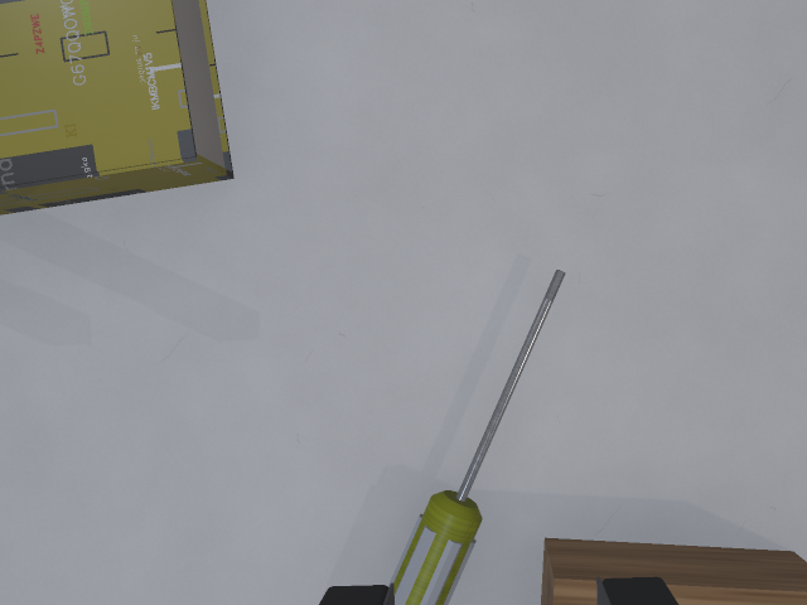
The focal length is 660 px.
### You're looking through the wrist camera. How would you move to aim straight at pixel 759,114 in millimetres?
88 mm right, then 121 mm up

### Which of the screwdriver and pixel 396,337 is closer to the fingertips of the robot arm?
the screwdriver

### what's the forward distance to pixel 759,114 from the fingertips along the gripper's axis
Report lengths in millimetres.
89 mm

